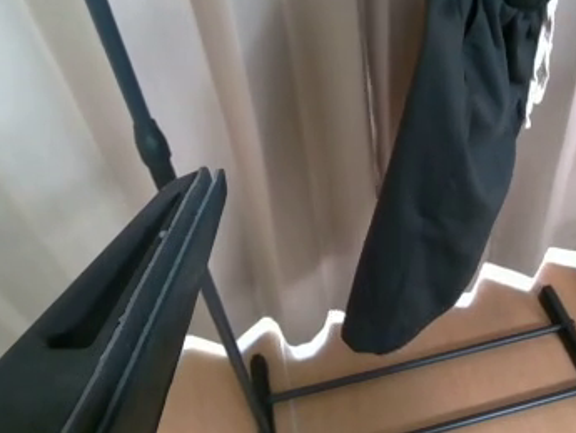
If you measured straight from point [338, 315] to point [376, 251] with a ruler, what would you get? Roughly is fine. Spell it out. eighty-five centimetres
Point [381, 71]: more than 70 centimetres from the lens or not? yes
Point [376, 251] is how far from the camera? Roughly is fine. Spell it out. fifty-nine centimetres
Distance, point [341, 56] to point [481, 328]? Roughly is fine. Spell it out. eighty-three centimetres
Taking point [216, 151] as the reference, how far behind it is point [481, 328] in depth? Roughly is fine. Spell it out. thirty-five centimetres
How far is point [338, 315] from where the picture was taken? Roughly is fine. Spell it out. one hundred forty-one centimetres
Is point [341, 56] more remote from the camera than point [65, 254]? no
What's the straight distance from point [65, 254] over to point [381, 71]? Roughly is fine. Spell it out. seventy-one centimetres
